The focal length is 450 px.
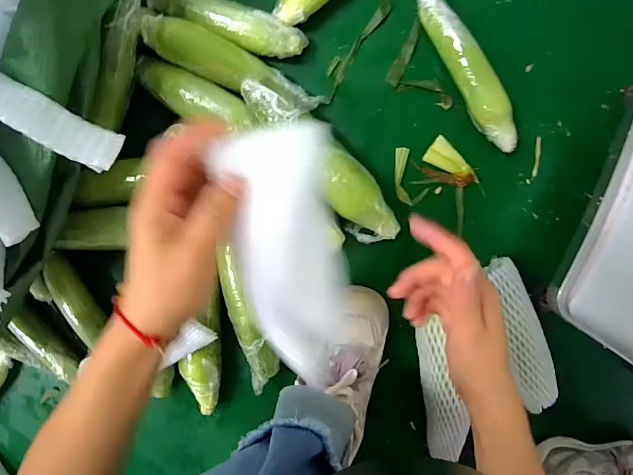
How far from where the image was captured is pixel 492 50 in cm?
52.0

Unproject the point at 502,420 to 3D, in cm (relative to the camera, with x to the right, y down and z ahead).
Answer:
(13.5, 13.1, 28.1)

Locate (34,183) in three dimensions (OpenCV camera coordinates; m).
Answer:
(-0.290, -0.055, 0.392)

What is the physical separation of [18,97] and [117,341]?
0.854 feet

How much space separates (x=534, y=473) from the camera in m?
0.27

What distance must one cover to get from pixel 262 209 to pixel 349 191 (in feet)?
0.75

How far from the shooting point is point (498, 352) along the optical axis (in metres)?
0.29

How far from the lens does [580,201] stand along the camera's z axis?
534 mm

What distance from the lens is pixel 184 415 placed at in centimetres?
58.9

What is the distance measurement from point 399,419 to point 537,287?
25.5cm

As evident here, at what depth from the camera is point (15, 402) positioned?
0.61 metres

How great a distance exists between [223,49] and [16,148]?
0.26 meters

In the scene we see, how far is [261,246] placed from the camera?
0.28 m

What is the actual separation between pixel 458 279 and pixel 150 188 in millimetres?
197

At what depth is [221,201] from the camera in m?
0.26

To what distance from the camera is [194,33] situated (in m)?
0.47

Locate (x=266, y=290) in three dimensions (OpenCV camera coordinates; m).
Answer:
(-0.034, 0.036, 0.299)
